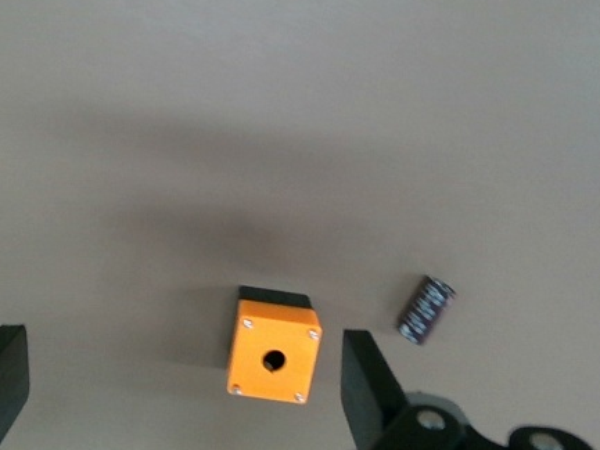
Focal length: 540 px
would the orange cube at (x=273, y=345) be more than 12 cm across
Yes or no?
no
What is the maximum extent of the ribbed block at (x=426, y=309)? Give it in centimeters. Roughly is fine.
It comes to about 6 cm.
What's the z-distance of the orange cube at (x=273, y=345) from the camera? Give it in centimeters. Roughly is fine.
It's about 47 cm away.
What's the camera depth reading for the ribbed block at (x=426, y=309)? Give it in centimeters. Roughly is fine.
Looks like 51 cm.
